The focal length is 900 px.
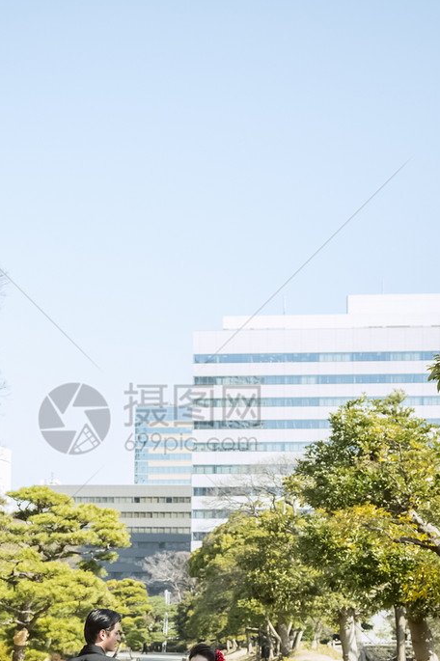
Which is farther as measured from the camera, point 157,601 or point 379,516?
point 157,601

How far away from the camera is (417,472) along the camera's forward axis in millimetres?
12273

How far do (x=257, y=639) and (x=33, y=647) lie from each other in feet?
97.7

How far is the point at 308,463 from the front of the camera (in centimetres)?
2164

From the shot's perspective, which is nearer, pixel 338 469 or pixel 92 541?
pixel 338 469

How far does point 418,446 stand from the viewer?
12.7 m

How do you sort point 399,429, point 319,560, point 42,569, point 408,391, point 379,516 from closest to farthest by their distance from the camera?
point 379,516, point 399,429, point 319,560, point 42,569, point 408,391

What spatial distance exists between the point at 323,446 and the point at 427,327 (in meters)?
56.3

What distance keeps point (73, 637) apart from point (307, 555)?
6537 mm

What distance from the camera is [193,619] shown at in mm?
41543

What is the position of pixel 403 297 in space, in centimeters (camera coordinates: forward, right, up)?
(7805, 1536, 261)

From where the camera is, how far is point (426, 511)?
11901 mm

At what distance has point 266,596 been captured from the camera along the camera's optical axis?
2460cm

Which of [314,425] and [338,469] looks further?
[314,425]

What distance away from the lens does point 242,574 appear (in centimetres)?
2646

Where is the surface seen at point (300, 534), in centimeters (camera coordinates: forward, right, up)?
(2250, 202, -511)

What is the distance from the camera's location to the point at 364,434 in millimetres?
17257

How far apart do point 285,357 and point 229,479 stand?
11306mm

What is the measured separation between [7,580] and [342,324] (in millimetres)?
57850

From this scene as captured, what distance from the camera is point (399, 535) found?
11.0 m

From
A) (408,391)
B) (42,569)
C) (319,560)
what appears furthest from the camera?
(408,391)

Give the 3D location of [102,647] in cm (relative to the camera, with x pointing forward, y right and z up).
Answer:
(519, -69, -189)

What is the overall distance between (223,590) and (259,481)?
38.9ft
